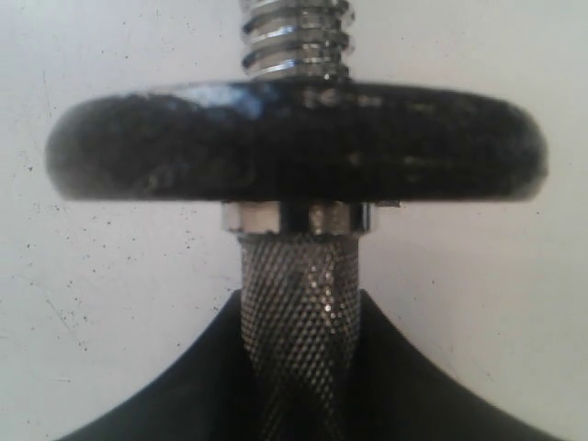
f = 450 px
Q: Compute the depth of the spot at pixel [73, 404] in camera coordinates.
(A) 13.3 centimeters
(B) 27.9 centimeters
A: (A) 13.3 centimeters
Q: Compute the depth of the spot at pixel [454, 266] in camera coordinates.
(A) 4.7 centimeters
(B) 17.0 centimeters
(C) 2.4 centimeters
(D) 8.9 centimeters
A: (B) 17.0 centimeters
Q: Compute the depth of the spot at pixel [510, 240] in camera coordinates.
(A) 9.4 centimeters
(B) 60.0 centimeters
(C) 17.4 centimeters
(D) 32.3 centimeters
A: (C) 17.4 centimeters
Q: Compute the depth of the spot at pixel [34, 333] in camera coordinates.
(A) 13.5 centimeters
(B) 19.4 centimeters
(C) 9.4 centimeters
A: (A) 13.5 centimeters
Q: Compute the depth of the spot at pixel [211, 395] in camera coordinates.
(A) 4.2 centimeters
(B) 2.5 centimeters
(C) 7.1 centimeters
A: (C) 7.1 centimeters
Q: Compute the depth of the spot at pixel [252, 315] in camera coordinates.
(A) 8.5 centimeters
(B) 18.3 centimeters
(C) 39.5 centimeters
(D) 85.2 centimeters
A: (A) 8.5 centimeters
